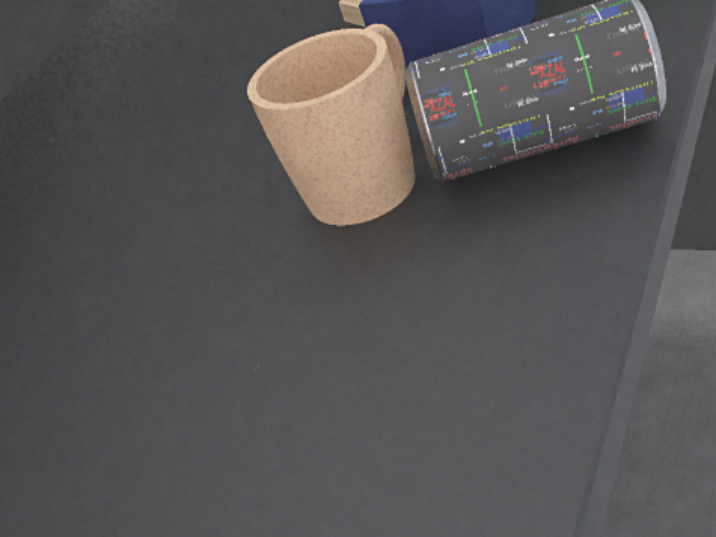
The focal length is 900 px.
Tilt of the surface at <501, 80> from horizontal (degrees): 44°
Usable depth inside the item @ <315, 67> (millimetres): 77mm
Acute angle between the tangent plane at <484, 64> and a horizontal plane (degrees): 23°
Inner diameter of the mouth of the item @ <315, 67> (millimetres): 67mm
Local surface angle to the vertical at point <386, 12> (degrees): 0°
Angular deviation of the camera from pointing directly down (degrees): 52°
